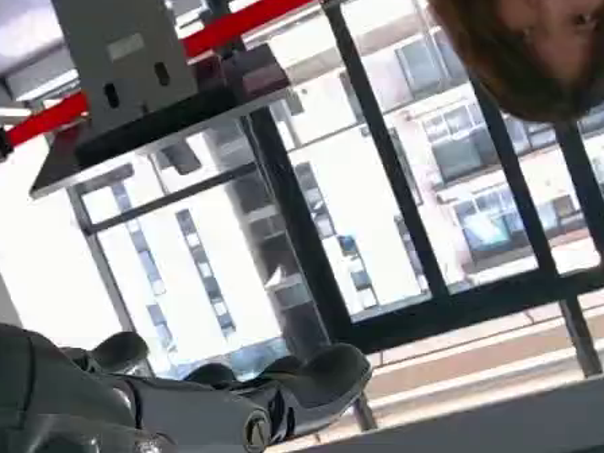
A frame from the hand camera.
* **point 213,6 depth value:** 128.5 inches.
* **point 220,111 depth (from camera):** 39.2 inches.
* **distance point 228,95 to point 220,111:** 1.4 inches.
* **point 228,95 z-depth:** 39.7 inches.
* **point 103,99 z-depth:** 39.8 inches.
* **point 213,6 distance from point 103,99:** 97.6 inches.
